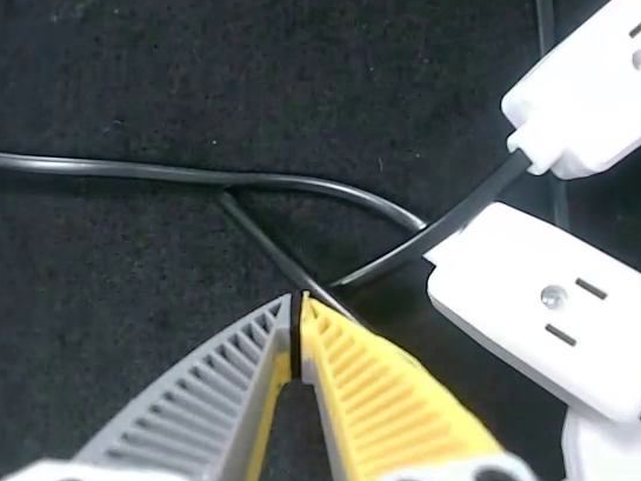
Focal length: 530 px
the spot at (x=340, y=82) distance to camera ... 14.5 cm
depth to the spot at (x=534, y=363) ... 11.0 cm
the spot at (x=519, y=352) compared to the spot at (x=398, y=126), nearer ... the spot at (x=519, y=352)
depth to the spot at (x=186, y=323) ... 14.0 cm
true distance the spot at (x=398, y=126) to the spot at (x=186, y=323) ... 7.6 cm
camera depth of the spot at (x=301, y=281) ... 13.8 cm
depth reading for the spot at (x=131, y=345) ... 14.0 cm
